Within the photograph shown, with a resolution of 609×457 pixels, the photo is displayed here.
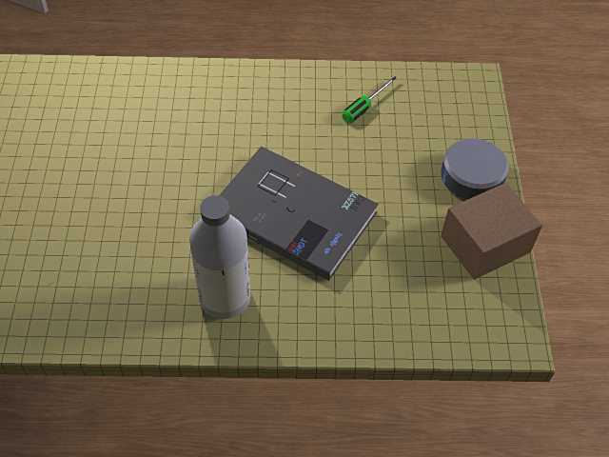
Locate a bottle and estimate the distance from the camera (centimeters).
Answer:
(220, 260), 89.0 centimeters

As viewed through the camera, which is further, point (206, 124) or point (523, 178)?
point (523, 178)

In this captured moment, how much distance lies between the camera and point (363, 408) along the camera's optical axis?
1.634m

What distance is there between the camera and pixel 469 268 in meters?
1.029

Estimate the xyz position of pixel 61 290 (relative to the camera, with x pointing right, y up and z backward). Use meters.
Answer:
(-0.294, -0.075, -1.012)

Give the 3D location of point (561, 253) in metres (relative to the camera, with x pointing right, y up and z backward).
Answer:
(0.569, -0.056, -1.852)

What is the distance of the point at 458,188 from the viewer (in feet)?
3.575

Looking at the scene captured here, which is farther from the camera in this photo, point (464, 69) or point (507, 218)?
point (464, 69)

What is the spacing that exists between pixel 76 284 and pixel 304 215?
29.3cm

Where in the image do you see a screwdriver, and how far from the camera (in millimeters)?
[361,105], 1167 millimeters

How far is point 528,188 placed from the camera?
6.414ft

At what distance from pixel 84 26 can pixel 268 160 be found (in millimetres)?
1329

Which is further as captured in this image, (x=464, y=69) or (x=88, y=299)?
(x=464, y=69)

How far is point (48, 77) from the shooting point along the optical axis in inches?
47.80

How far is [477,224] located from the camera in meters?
1.005

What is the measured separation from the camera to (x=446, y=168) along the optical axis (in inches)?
42.96

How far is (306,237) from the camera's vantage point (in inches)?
41.00

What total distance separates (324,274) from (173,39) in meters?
1.368

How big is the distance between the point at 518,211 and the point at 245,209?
13.32 inches
